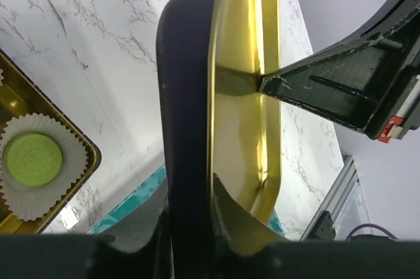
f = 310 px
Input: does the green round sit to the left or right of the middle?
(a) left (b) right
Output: a
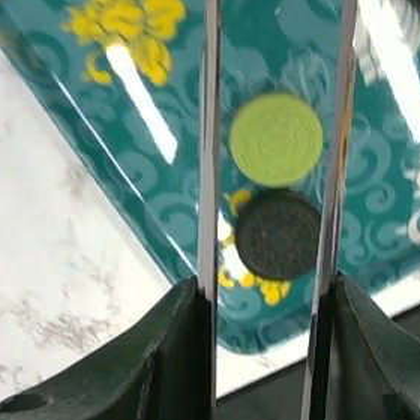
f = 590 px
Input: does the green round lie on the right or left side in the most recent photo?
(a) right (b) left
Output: a
